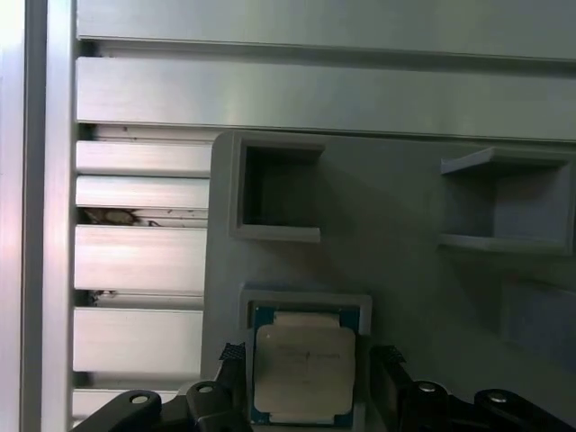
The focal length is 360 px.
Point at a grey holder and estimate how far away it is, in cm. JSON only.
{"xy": [508, 197], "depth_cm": 15.6}
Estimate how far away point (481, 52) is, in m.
0.17
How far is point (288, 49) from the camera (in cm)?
17.0
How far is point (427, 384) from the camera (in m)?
0.11
